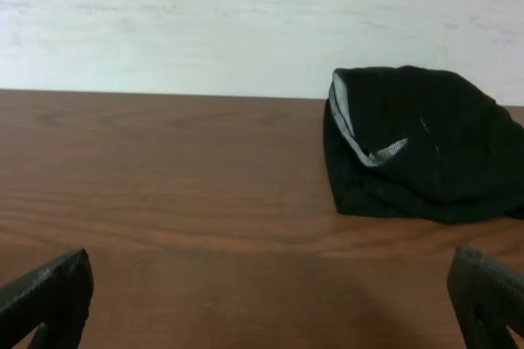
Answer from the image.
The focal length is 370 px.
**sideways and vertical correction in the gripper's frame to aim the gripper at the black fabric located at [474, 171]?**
To center the black fabric located at [474, 171] on the tool axis, the gripper moves 22 cm to the right and 12 cm down.

